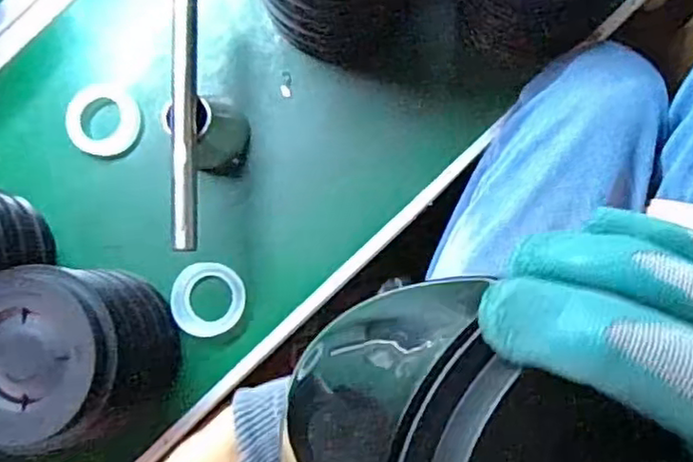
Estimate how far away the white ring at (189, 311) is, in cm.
52.6
